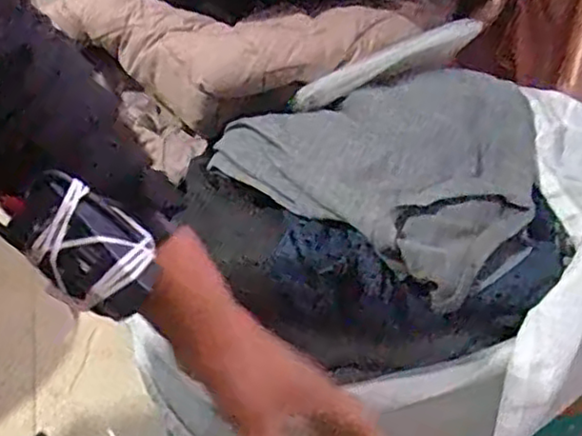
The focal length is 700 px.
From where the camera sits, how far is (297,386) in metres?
0.376

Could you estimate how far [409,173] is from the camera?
600mm

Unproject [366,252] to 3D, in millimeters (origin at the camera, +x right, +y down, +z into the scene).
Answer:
(61, 28, 567)

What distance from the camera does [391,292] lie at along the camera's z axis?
1.865 feet

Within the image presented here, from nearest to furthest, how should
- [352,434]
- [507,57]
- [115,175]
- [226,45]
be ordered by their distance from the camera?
[115,175] → [352,434] → [226,45] → [507,57]

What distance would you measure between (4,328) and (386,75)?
786mm

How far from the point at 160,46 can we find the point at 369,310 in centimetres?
34.8

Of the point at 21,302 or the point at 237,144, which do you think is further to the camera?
the point at 21,302

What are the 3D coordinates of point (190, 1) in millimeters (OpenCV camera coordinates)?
(-108, -235, 751)

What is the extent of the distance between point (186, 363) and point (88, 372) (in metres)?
0.801

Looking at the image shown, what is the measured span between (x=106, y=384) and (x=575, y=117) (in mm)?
790

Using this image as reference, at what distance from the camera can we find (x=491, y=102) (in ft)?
2.230

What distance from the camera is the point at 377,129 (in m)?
0.644

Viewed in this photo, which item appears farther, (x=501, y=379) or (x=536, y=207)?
(x=536, y=207)

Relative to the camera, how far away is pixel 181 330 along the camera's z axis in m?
0.363

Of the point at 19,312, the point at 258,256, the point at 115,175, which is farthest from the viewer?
the point at 19,312

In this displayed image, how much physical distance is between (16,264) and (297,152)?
71.8cm

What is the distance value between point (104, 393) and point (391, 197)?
70.0 centimetres

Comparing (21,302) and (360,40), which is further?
(21,302)

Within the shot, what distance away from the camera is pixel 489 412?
0.549m

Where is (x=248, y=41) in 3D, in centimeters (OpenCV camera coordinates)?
(-4.2, -17.5, 68.7)

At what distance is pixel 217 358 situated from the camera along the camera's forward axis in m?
0.363

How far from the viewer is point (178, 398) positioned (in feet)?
2.140
